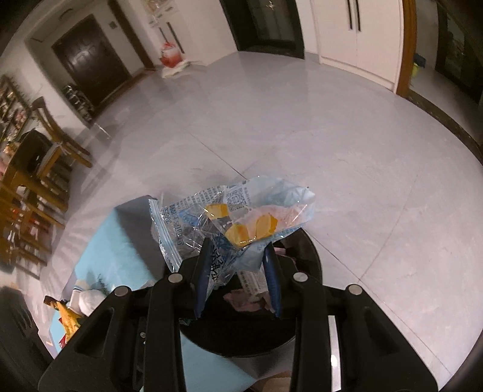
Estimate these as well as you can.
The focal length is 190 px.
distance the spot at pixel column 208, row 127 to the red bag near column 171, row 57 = 168.7 cm.
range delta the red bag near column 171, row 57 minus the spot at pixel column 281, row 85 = 68.6 cm.
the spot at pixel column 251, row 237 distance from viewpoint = 9.9 cm.
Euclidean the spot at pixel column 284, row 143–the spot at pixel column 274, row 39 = 164.2 cm.
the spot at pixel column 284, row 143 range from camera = 77.3 cm.
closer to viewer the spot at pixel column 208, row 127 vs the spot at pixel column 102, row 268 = The spot at pixel column 102, row 268.
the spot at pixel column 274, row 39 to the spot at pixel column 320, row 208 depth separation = 86.2 cm.
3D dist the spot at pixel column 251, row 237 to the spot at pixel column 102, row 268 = 42.2 cm.
